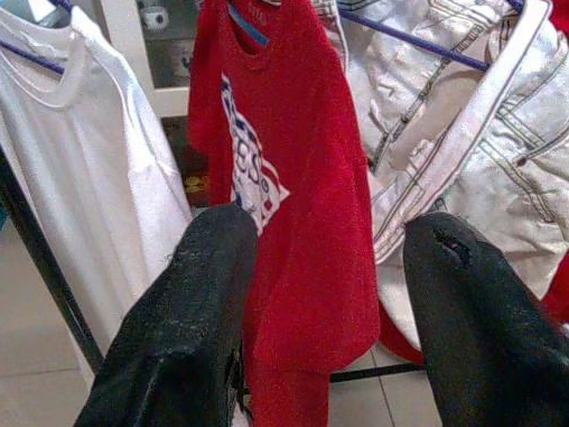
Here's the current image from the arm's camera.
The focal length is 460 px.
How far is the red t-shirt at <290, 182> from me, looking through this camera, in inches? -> about 14.0 inches
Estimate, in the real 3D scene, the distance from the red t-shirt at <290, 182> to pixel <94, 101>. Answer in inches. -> about 6.8 inches
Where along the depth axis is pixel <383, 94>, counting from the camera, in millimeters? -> about 443 millimeters
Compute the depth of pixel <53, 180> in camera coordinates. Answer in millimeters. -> about 447 millimeters
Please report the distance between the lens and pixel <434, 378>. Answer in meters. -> about 0.088 meters
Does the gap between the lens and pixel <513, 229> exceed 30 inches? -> nope
